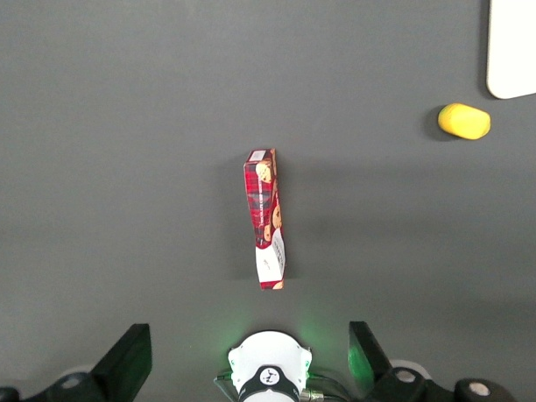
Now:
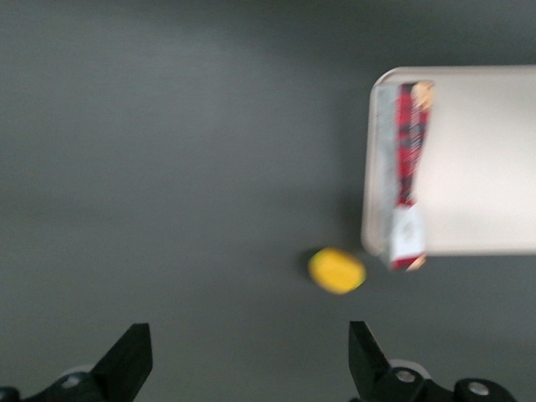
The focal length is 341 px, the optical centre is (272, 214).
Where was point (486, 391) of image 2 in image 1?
on the gripper
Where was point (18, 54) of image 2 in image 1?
out of view
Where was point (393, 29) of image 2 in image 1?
out of view
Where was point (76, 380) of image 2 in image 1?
on the gripper
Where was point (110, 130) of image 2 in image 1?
[264, 14]
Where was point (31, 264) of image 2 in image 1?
[212, 158]
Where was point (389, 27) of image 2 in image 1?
out of view
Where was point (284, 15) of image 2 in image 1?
out of view
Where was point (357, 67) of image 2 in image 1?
out of view
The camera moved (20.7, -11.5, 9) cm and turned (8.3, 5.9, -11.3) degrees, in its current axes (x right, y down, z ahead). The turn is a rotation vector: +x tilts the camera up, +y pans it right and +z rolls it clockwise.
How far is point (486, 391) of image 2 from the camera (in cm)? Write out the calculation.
Match in image 1: it moves with the camera, so can't triangulate
Depth by eye ≈ 9.2 cm
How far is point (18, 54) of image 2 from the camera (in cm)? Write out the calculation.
Match in image 1: out of view, so can't triangulate
Depth by eye ≈ 43.8 cm
